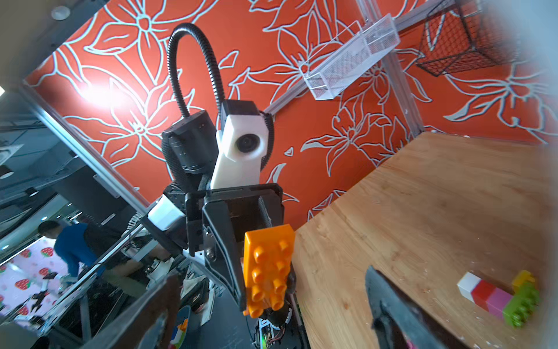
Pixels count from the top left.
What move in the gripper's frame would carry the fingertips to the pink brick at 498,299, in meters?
right: 0.357, down: 0.223, forward: 0.132
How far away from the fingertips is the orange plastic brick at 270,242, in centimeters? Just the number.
3.4
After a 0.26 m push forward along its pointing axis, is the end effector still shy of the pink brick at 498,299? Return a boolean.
False
